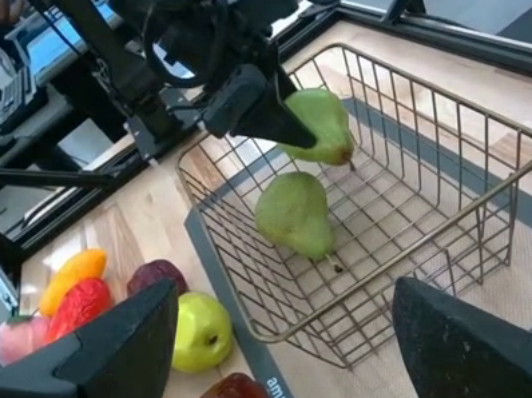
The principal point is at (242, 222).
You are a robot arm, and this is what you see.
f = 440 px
Input: in camera coordinates (x right, y down, z forward), what is the position of the pear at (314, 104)? use centimeters.
Output: [5.9, -11.2, 39.7]
